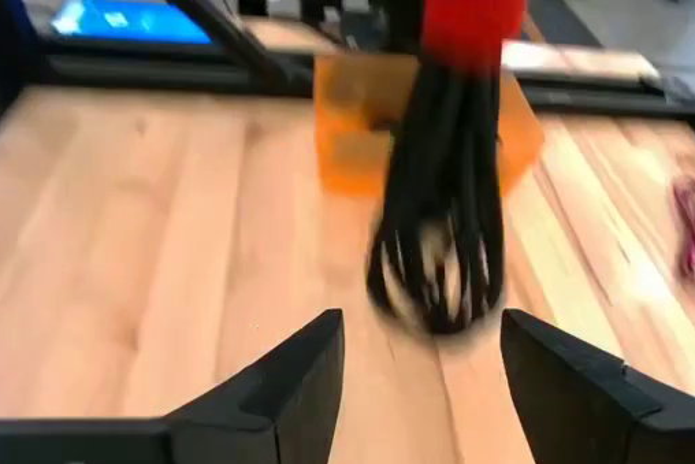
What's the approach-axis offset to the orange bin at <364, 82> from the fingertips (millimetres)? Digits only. 354
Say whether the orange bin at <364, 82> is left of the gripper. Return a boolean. True
